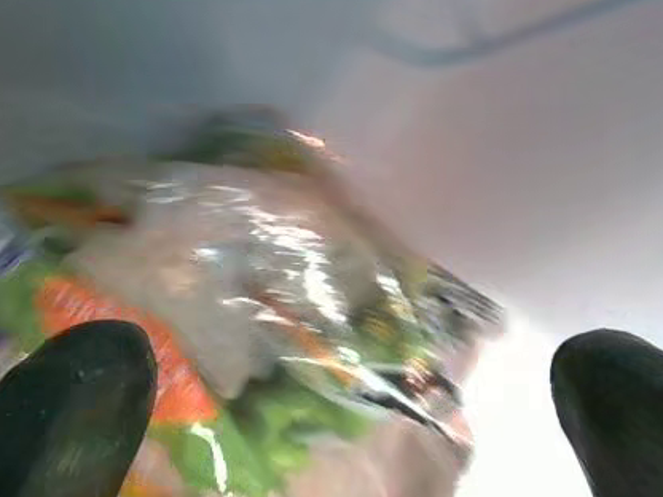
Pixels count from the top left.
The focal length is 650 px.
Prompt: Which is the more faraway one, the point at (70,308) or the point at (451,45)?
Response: point at (451,45)

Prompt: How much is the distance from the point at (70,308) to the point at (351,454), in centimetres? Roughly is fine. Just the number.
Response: 7

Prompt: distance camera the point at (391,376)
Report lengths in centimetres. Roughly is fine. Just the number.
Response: 15

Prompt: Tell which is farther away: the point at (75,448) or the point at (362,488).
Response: point at (362,488)

